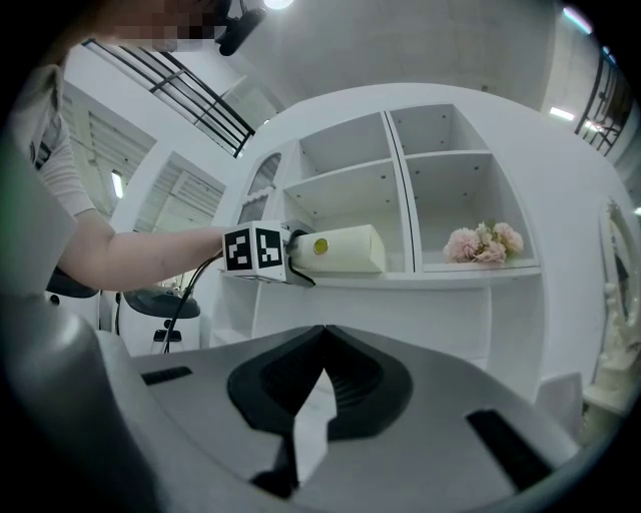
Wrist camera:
How far from the point at x=412, y=348 is the point at x=250, y=134 (inches)? Return JSON. -> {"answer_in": 126.6}
Check whether the point at x=302, y=183 lies at a greater depth than the point at x=230, y=207. Return JSON. -> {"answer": false}
How far from the camera would you say the point at x=250, y=134 is (inches)? Return JSON. -> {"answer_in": 82.5}
The point at x=223, y=305 or the point at x=412, y=348, which one's closer? Return JSON. -> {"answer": "point at x=412, y=348"}
Does the point at x=340, y=317 appear closer to the camera than the point at x=239, y=147 in this picture? Return JSON. -> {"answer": true}
how far between the point at x=223, y=305 and the point at x=302, y=183
Use inches. Return JSON. -> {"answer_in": 22.7}
Give an estimate of the distance between the point at x=230, y=207 and the point at x=340, y=317. Use inches. Return JSON. -> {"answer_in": 55.1}
